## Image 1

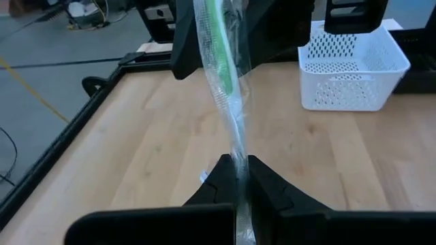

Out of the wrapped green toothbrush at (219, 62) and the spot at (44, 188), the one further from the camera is the spot at (44, 188).
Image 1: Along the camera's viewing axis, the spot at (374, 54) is 40.6cm out.
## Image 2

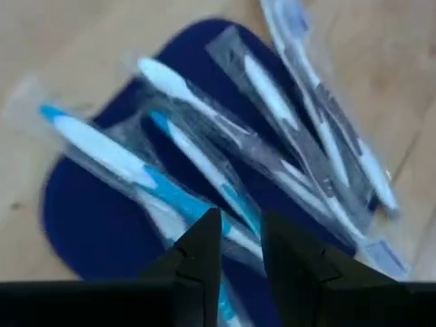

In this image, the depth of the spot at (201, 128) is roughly 17.8cm.
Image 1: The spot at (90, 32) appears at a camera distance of 366.9cm.
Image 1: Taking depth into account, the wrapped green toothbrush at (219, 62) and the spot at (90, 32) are 445.5cm apart.
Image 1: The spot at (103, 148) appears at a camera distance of 41.6cm.
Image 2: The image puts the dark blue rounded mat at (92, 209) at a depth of 15.9cm.
